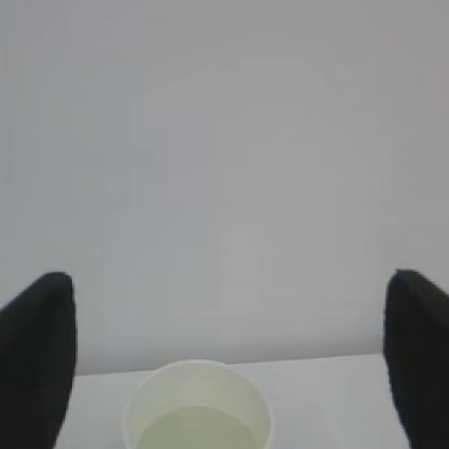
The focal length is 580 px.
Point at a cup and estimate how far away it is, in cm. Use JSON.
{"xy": [184, 396], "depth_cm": 37.4}
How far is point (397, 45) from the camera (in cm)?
43.1
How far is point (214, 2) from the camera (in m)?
0.400
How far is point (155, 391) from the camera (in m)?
0.361
